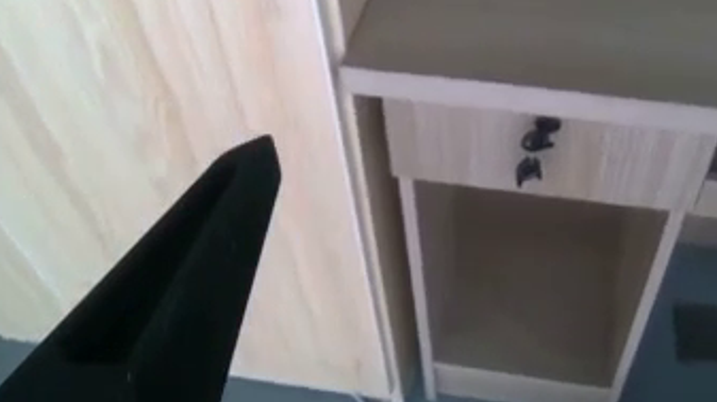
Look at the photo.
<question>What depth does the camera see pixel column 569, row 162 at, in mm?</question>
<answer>551 mm, roughly.</answer>
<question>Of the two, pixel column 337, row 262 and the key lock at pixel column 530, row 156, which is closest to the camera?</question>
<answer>Should be the key lock at pixel column 530, row 156.</answer>
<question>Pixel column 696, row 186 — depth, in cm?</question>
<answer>Pixel column 696, row 186 sits about 54.0 cm away.</answer>
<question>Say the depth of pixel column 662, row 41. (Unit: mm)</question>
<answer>Depth: 514 mm.</answer>
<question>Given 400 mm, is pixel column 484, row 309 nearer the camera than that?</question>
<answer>no</answer>
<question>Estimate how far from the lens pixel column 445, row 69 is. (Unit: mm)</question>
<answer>Close to 516 mm.</answer>
